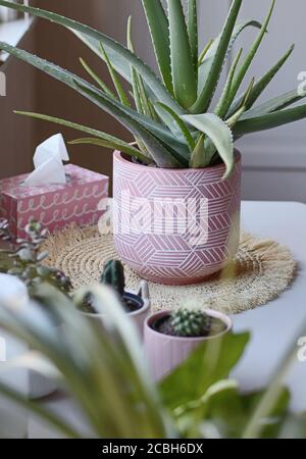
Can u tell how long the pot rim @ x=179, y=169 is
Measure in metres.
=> 0.18 metres
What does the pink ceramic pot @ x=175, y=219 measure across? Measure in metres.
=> 0.18 metres
